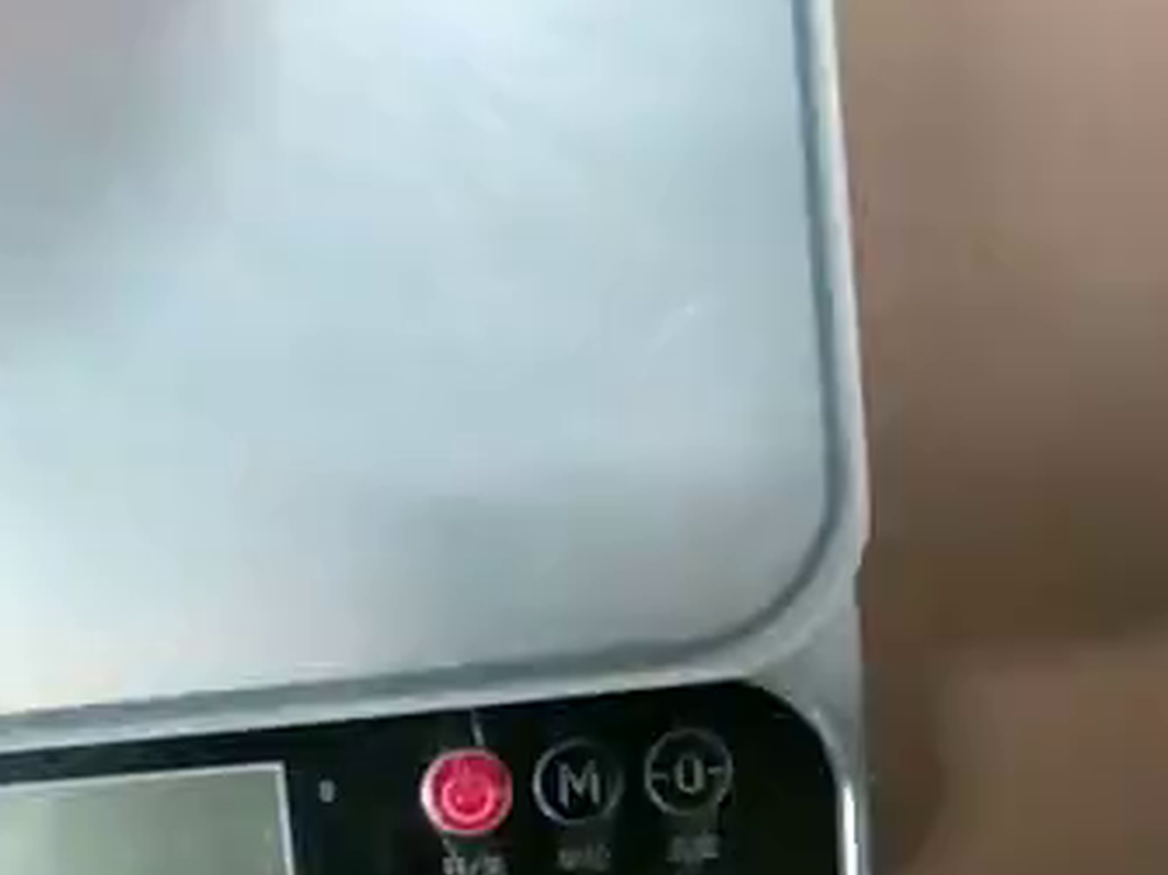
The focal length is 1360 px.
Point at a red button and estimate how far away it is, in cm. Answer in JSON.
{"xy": [468, 789], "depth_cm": 17.7}
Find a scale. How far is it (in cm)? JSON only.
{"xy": [214, 287], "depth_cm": 15.5}
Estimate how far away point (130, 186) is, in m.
0.153
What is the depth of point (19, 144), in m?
0.152
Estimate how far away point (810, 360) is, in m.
0.158
